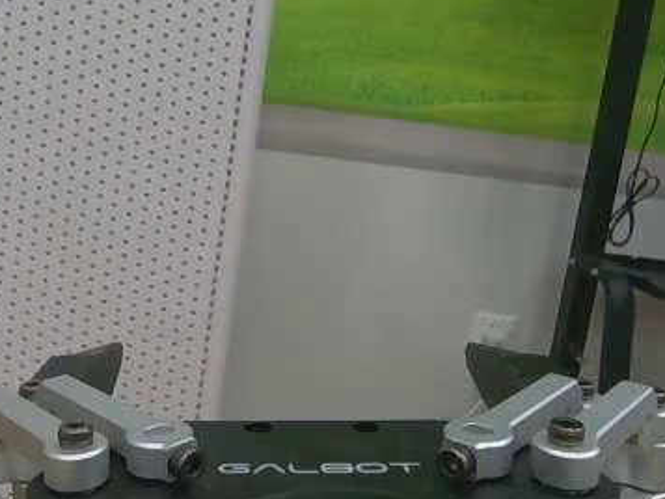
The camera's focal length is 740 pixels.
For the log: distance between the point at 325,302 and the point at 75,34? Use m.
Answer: 0.78 m
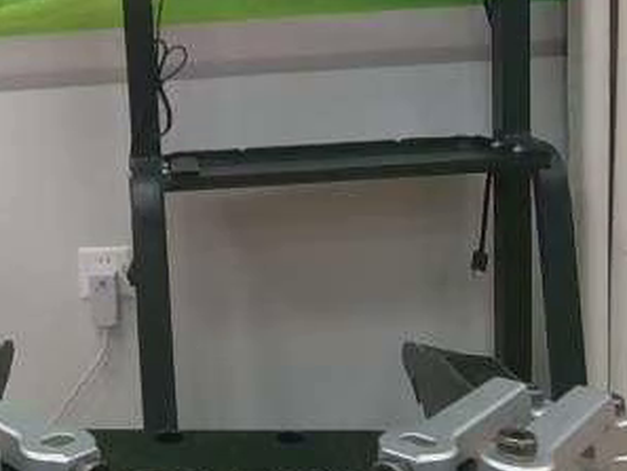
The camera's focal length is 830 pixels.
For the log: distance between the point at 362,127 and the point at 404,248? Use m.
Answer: 0.20 m
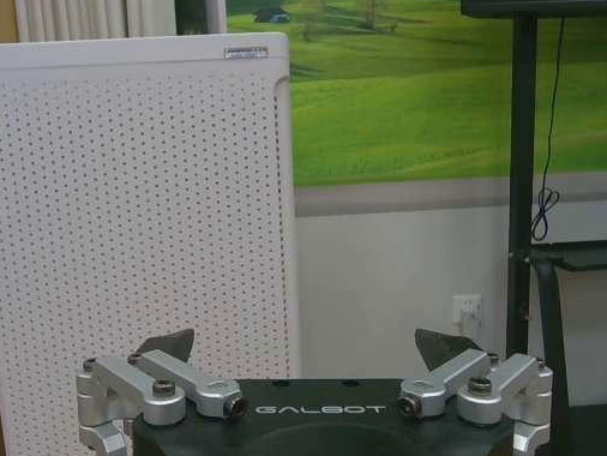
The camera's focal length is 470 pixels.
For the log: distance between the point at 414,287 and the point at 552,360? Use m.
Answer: 0.40 m
